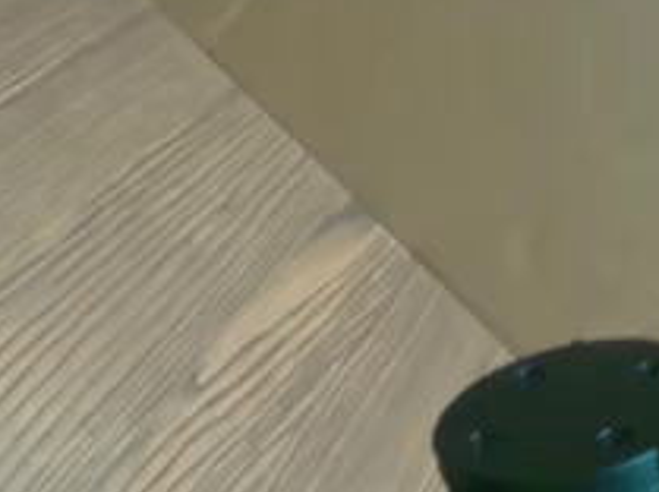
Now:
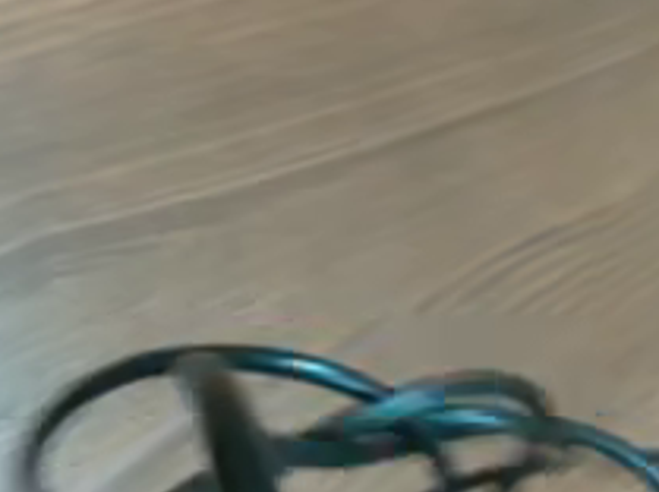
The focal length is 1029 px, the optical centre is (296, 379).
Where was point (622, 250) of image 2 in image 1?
[65, 298]
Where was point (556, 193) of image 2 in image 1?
out of view
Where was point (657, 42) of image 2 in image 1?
[64, 59]
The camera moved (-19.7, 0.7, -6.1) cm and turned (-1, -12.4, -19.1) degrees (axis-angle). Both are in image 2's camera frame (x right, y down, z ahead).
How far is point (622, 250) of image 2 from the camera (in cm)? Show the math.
In image 1: (65, 298)
Lens distortion: small
With the camera's turn undone = (65, 298) rotated by (1, 12.4, 19.1) degrees = (328, 249)
Shift in x = 328 - 622 = -294 px
Pixels from centre = 328 - 296 = 32 px
Depth = (focal length × move right - pixels from centre × move ahead) / shift = (1029 × (-19.7) - 32 × (-6.1)) / (-294) = (-20271.3 - (-195.2)) / (-294) = -20076.1 / (-294) = 68.3 cm
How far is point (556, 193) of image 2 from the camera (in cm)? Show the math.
In image 1: out of view, so can't triangulate
Depth by eye ≈ 65.9 cm
